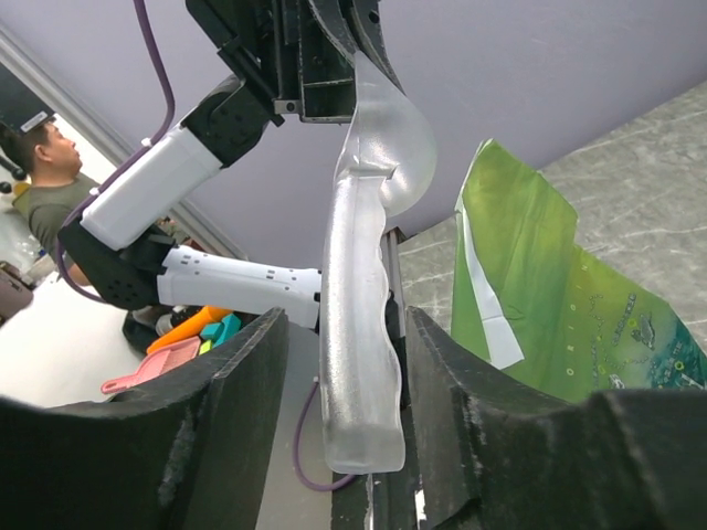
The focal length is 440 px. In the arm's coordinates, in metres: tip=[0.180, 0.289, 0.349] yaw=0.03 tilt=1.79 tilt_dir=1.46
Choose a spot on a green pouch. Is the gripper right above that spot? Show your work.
Green pouch: at (541, 309)
Where the gripper would land: (346, 316)
Error right in the picture ≈ 0.057 m
Error up in the picture ≈ 0.053 m
Picture right, in the arm's axes = (cos(yaw), sin(yaw)) = (cos(0.03), sin(0.03)) = (1.000, 0.030)
Picture up, in the arm's axes = (-sin(yaw), cos(yaw)) = (-0.030, 1.000)
Move = error right * picture right + error up * picture up = 0.057 * (1.000, 0.030) + 0.053 * (-0.030, 1.000) = (0.055, 0.055) m
Target = tip + move = (0.180, 0.289) + (0.055, 0.055) = (0.235, 0.344) m
Distance to move = sqrt(0.055^2 + 0.055^2) = 0.078 m
Lined up (within 0.02 m)? 0.078 >= 0.02, so no
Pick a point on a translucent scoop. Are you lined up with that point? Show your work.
Translucent scoop: at (387, 165)
Where the gripper would land: (346, 316)
Error right in the picture ≈ 0.029 m
Error up in the picture ≈ 0.061 m
Picture right, in the arm's axes = (cos(yaw), sin(yaw)) = (cos(0.03), sin(0.03)) = (1.000, 0.030)
Picture up, in the arm's axes = (-sin(yaw), cos(yaw)) = (-0.030, 1.000)
Move = error right * picture right + error up * picture up = 0.029 * (1.000, 0.030) + 0.061 * (-0.030, 1.000) = (0.027, 0.062) m
Target = tip + move = (0.180, 0.289) + (0.027, 0.062) = (0.207, 0.351) m
Distance to move = sqrt(0.027^2 + 0.062^2) = 0.068 m
Lined up (within 0.02 m)? 0.068 >= 0.02, so no
